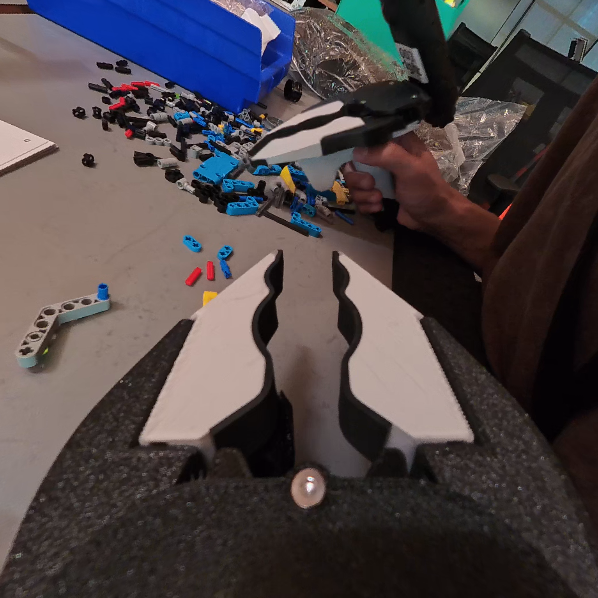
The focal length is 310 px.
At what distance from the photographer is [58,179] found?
0.23m

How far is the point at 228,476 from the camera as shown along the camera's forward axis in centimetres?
5.8

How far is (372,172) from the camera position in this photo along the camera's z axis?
12.12 inches

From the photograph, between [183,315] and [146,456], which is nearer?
[146,456]

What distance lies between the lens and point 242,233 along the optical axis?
0.27 m

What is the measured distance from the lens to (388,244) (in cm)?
35.8

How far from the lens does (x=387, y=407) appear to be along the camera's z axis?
0.07 meters

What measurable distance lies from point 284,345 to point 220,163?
205 mm

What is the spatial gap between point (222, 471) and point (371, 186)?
307 millimetres

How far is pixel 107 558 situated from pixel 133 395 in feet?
0.11

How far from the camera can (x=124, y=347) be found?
17.7 cm

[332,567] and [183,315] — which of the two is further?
[183,315]

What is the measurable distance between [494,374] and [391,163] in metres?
0.20

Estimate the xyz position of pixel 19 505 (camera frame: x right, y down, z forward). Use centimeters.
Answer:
(-10.4, 7.7, 12.8)

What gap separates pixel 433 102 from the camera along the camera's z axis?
0.26 meters

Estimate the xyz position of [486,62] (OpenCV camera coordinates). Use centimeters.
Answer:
(165.8, -209.5, 258.2)

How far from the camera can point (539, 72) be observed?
40.38 inches

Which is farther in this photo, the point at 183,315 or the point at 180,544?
the point at 183,315

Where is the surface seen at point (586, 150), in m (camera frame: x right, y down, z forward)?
(0.229, -0.119, 0.233)

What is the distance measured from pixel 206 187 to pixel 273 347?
0.533 feet

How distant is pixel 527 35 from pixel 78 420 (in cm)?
163.0
